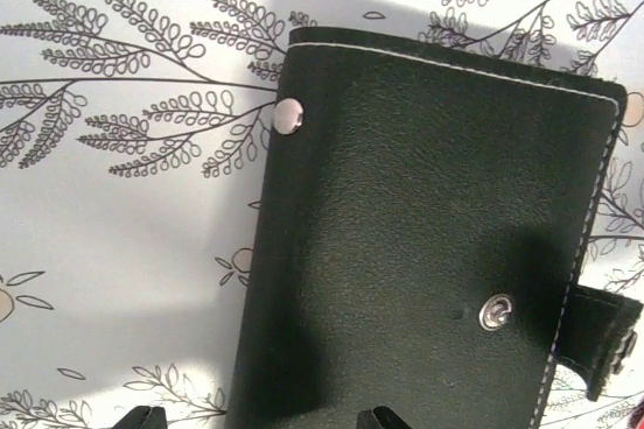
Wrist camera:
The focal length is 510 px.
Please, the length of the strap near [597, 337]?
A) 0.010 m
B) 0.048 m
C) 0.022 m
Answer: C)
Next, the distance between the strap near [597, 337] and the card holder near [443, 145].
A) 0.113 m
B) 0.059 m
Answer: B)
